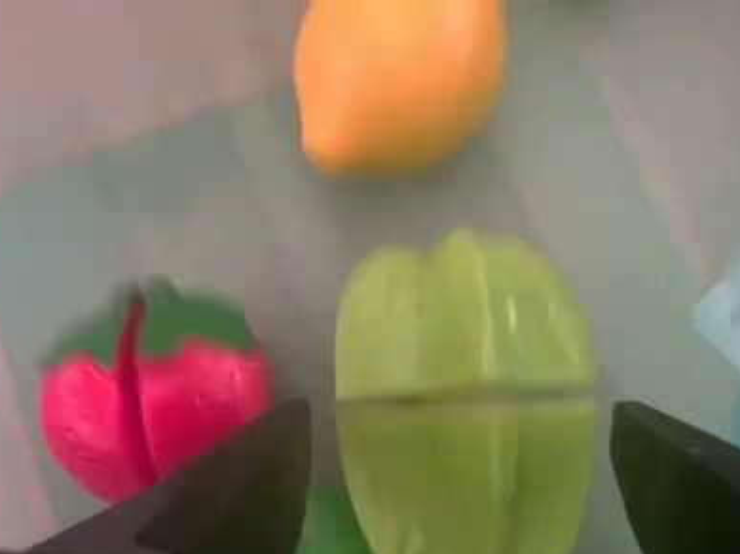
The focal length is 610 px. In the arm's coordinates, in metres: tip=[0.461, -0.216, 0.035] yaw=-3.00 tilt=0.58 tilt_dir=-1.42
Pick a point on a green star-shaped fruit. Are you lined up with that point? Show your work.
Green star-shaped fruit: pixel (465, 427)
Where the gripper would land: (454, 439)
Gap right in the picture ≈ 0.002 m
Gap up in the picture ≈ 0.002 m
Picture right, in the arm's axes = (cos(yaw), sin(yaw)) = (cos(-3.00), sin(-3.00)) = (-0.990, -0.141)
Picture up, in the arm's axes = (-sin(yaw), cos(yaw)) = (0.141, -0.990)
Move = gap right * picture right + gap up * picture up = 0.002 * (-0.990, -0.141) + 0.002 * (0.141, -0.990) = (-0.002, -0.002) m
Goal = tip + move = (0.461, -0.216) + (-0.002, -0.002) = (0.459, -0.218) m
Distance to move = sqrt((-0.002)^2 + (-0.002)^2) = 0.003 m
Lined up (within 0.02 m)? 0.003 < 0.02, so yes
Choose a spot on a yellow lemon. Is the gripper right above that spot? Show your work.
Yellow lemon: pixel (397, 76)
Where the gripper would land: (454, 439)
Gap right in the picture ≈ -0.010 m
Gap up in the picture ≈ 0.070 m
Picture right, in the arm's axes = (cos(yaw), sin(yaw)) = (cos(-3.00), sin(-3.00)) = (-0.990, -0.141)
Picture up, in the arm's axes = (-sin(yaw), cos(yaw)) = (0.141, -0.990)
Move = gap right * picture right + gap up * picture up = -0.010 * (-0.990, -0.141) + 0.070 * (0.141, -0.990) = (0.020, -0.068) m
Goal = tip + move = (0.461, -0.216) + (0.020, -0.068) = (0.481, -0.284) m
Distance to move = sqrt(0.020^2 + (-0.068)^2) = 0.071 m
Lined up (within 0.02 m)? 0.071 >= 0.02, so no
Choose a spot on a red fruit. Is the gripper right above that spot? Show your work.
Red fruit: pixel (150, 410)
Where the gripper would land: (454, 439)
Gap right in the picture ≈ -0.053 m
Gap up in the picture ≈ 0.005 m
Picture right, in the arm's axes = (cos(yaw), sin(yaw)) = (cos(-3.00), sin(-3.00)) = (-0.990, -0.141)
Picture up, in the arm's axes = (-sin(yaw), cos(yaw)) = (0.141, -0.990)
Move = gap right * picture right + gap up * picture up = -0.053 * (-0.990, -0.141) + 0.005 * (0.141, -0.990) = (0.053, 0.003) m
Goal = tip + move = (0.461, -0.216) + (0.053, 0.003) = (0.514, -0.213) m
Distance to move = sqrt(0.053^2 + 0.003^2) = 0.053 m
Lined up (within 0.02 m)? 0.053 >= 0.02, so no
